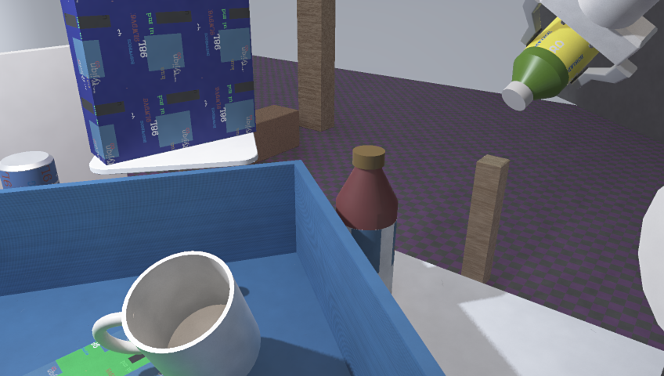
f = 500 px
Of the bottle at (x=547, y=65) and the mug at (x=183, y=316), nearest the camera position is the mug.
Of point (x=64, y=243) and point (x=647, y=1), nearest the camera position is point (x=647, y=1).
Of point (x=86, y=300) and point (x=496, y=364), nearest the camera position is point (x=496, y=364).
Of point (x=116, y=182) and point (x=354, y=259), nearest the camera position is point (x=354, y=259).
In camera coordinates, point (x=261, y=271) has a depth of 0.572 m.
